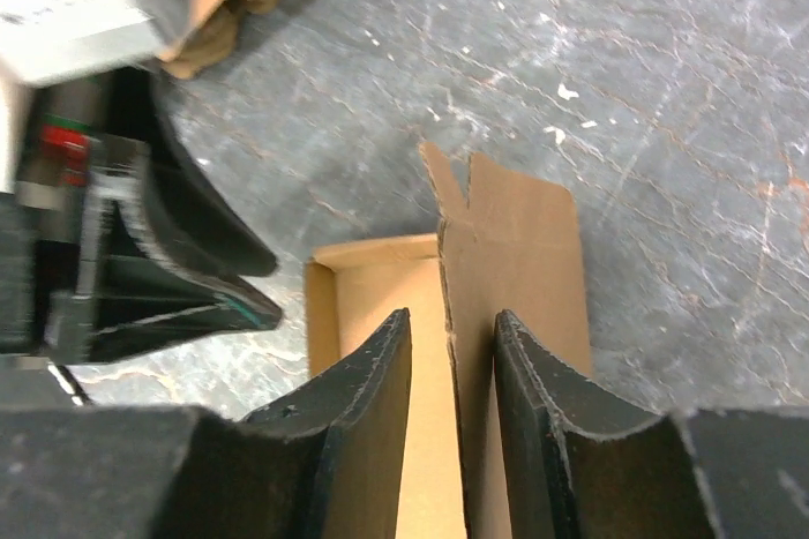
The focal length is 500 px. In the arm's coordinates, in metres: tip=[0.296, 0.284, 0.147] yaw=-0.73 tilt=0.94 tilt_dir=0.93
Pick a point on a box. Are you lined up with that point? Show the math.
Box: at (497, 262)
Spot straight below the gripper: (451, 319)
Gap right in the picture ≈ 0.013 m
Gap up in the picture ≈ 0.018 m
Picture right, in the arm's axes = (cos(yaw), sin(yaw)) = (cos(-0.73), sin(-0.73)) = (0.745, -0.667)
Picture up, in the arm's axes = (-sin(yaw), cos(yaw)) = (0.667, 0.745)
Move = gap right × picture right + gap up × picture up = 0.013 × (0.745, -0.667) + 0.018 × (0.667, 0.745) = (0.022, 0.005) m
New position = tip + move = (0.296, 0.284) + (0.022, 0.005) = (0.318, 0.289) m
Length of the move = √(0.022² + 0.005²) = 0.023 m
Lined up (within 0.02 m)? 0.023 ≥ 0.02, so no
